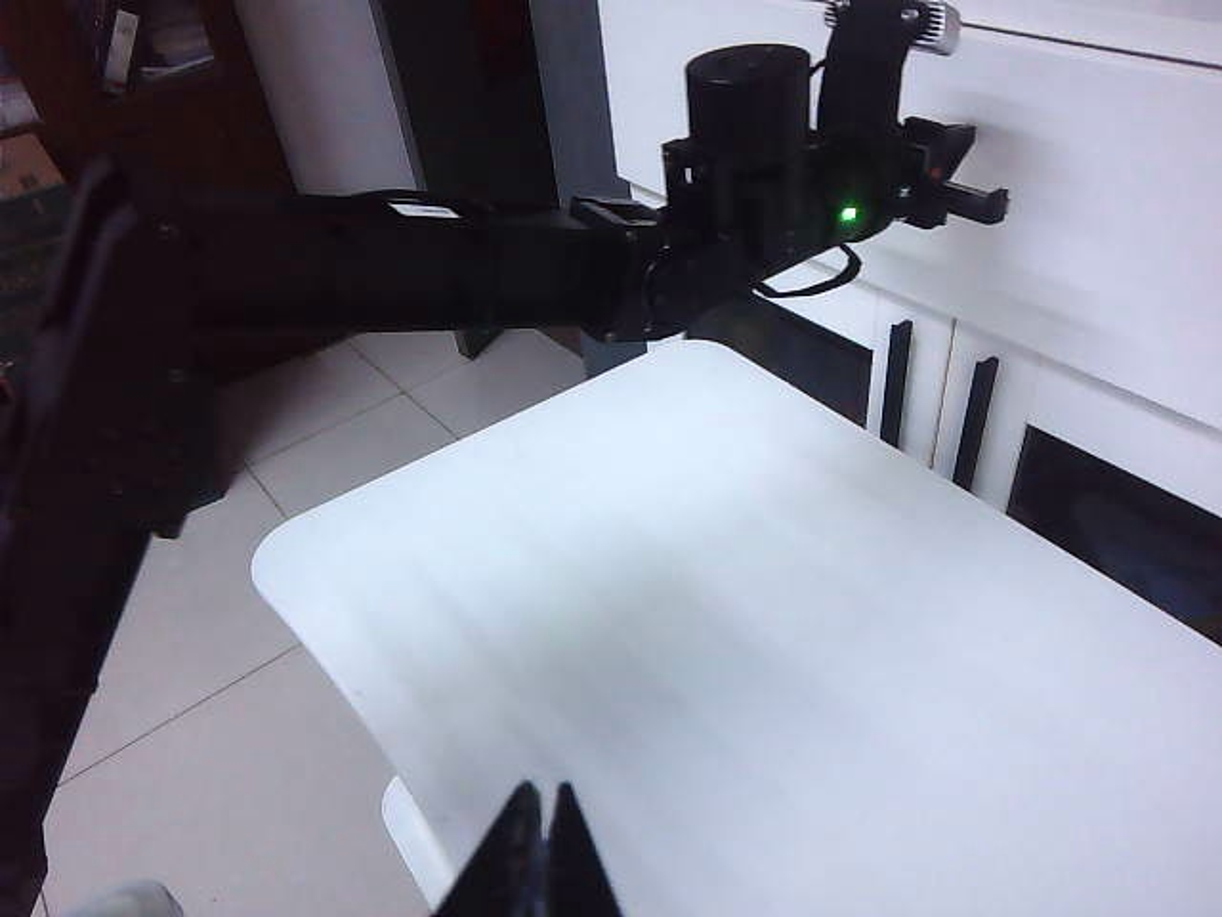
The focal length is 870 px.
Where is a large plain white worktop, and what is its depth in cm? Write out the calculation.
Pixel: (764, 612)
Opposite edges: (289, 628), (1186, 628)
Apparent size = 1186 - 289 = 897 px
Actual size ≈ 59.9 cm
Distance = focal length × actual size / apparent size = 870 × 59.9 / 897 = 58.1 cm
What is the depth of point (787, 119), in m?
0.412
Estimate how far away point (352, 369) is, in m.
2.453
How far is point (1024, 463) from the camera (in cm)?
66.9
